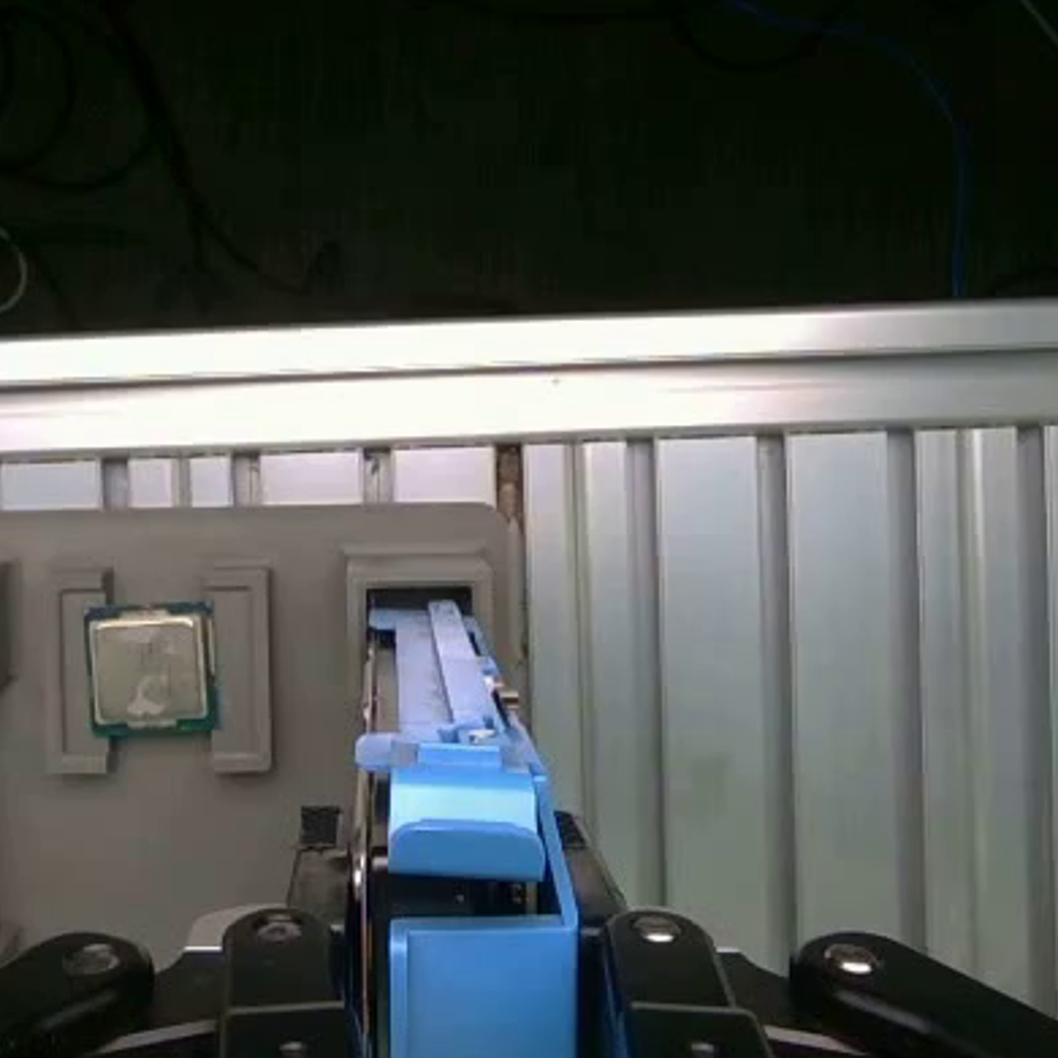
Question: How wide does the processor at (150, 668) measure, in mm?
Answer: It measures about 36 mm.

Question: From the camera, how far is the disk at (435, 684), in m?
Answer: I'd say 0.195 m.

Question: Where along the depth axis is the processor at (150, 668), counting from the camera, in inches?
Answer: 12.0 in or so.

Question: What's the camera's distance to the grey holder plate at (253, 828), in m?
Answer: About 0.315 m.

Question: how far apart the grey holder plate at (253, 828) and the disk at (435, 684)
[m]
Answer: It comes to 0.146 m.

